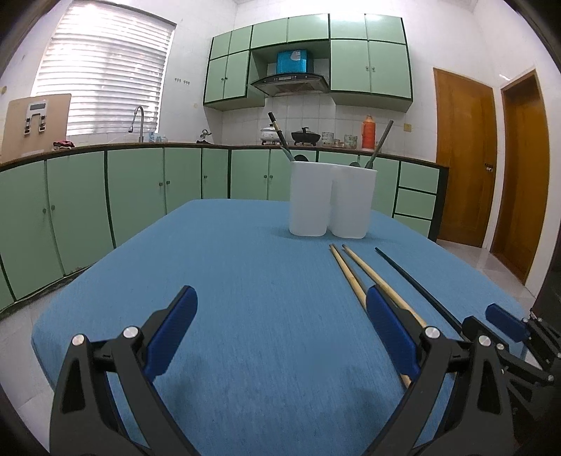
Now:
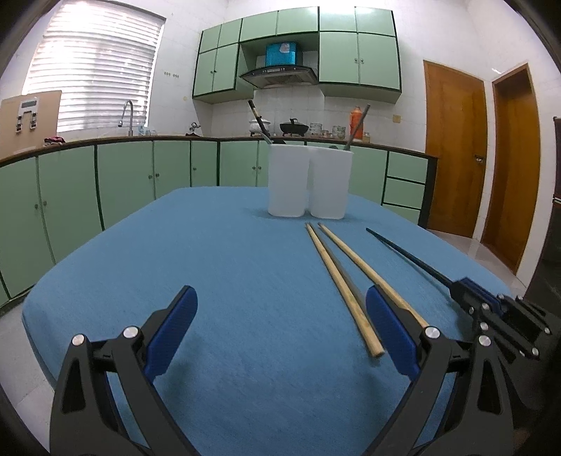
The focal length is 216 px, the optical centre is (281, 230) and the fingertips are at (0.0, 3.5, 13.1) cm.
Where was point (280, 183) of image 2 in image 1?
[302, 201]
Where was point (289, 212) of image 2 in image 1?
[311, 231]
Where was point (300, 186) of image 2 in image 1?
[322, 204]
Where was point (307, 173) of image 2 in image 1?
[330, 192]
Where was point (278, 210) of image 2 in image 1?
[300, 229]
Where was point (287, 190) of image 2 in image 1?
[310, 210]
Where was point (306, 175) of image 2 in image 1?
[329, 194]
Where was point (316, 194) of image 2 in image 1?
[339, 213]
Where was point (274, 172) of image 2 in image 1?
[296, 190]
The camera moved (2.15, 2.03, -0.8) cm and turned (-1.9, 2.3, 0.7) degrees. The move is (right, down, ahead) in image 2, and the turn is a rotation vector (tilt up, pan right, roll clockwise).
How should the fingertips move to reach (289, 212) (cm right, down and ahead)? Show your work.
Match in image 1: (311, 231)
Lens distortion: small
With the camera's turn undone = (311, 231) rotated by (1.9, -2.3, -0.7) degrees = (302, 224)
Shift in x = 302 − 289 = 13 px
Pixels from centre = 302 − 281 = 21 px
Depth = (focal length × move right − pixels from centre × move ahead) ÷ shift = (216 × 2.15 − 21 × (-0.8)) ÷ 13 = (464.4 − (-16.8)) ÷ 13 = 481.2 ÷ 13 = 37.0 cm
Right of the camera = (x − centre x) × depth ÷ focal length = (289 − 281) × 37.0 ÷ 216 = 1.4 cm
Down from the camera = (y − centre y) × depth ÷ focal length = (212 − 230) × 37.0 ÷ 216 = -3.1 cm
Offset = (right, down, depth) − fingertips = (1.4, -3.1, 37.0) − (0.0, 3.5, 13.1) = (1.4, -6.6, 23.9) cm
Between the fingers? no
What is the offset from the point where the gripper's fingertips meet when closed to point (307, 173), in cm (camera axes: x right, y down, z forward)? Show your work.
Match in image 1: (330, 192)
Lens distortion: small
With the camera's turn undone = (330, 192) rotated by (1.9, -2.3, -0.7) degrees = (321, 184)
Shift in x = 321 − 307 = 14 px
Pixels from centre = 321 − 281 = 40 px
Depth = (focal length × move right − pixels from centre × move ahead) ÷ shift = (216 × 2.15 − 40 × (-0.8)) ÷ 14 = (464.4 − (-32)) ÷ 14 = 496.4 ÷ 14 = 35.5 cm
Right of the camera ≈ 4.3 cm
Down from the camera ≈ -9.6 cm
Offset = (right, down, depth) − fingertips = (4.3, -9.6, 35.5) − (0.0, 3.5, 13.1) = (4.3, -13.1, 22.4) cm
Between the fingers? no
